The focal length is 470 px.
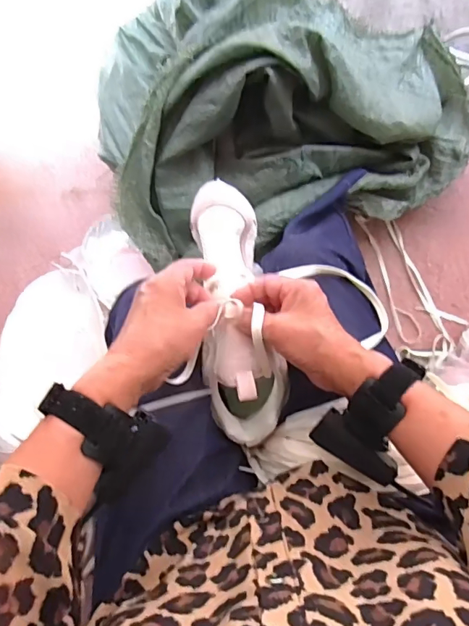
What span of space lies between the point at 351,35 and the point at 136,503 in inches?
32.83

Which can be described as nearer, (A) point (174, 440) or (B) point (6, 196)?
(A) point (174, 440)

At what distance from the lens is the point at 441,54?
0.870 metres

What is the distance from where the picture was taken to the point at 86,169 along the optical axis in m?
0.976

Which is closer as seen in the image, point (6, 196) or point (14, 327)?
point (14, 327)

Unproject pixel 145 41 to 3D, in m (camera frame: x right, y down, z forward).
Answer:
(-0.163, -0.494, 0.852)

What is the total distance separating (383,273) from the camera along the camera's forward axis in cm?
90.1

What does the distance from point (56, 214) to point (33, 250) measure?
8.9 cm

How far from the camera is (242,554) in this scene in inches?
12.84

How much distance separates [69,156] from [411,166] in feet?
2.231

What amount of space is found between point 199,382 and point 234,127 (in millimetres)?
496

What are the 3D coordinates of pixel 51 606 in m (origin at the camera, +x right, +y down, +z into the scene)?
(-0.109, 0.176, 0.279)

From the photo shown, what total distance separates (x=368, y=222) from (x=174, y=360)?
0.667m

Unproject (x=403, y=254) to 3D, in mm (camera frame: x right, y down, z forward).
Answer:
(326, -112, 900)

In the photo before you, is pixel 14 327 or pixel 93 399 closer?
pixel 93 399

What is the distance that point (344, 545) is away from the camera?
1.077ft

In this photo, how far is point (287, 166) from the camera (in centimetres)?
76.1

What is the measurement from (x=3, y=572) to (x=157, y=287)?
200 millimetres

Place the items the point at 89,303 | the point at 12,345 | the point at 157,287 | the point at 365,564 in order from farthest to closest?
the point at 89,303
the point at 12,345
the point at 157,287
the point at 365,564

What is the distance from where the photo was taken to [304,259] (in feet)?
1.565

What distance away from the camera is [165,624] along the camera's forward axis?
0.870ft

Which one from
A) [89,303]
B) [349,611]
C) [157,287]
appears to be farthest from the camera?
[89,303]

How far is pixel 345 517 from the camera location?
353 mm
